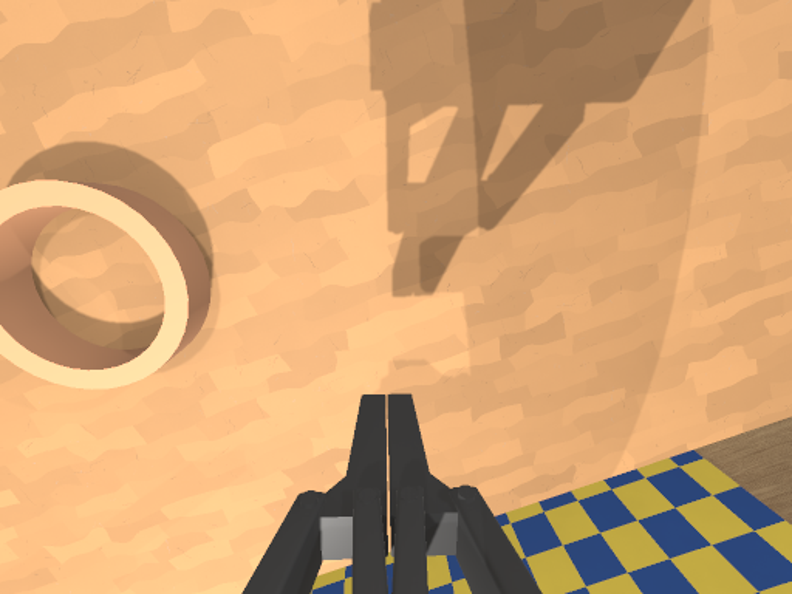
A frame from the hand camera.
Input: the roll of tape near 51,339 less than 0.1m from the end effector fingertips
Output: no
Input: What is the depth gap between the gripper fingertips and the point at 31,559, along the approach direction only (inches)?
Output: 1.9
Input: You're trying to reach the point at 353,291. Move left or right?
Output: left
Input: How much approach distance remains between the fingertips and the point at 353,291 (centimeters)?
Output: 5.9
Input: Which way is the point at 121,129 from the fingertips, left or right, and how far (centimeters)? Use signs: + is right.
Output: -12.2
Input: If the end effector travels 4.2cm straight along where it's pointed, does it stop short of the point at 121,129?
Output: yes
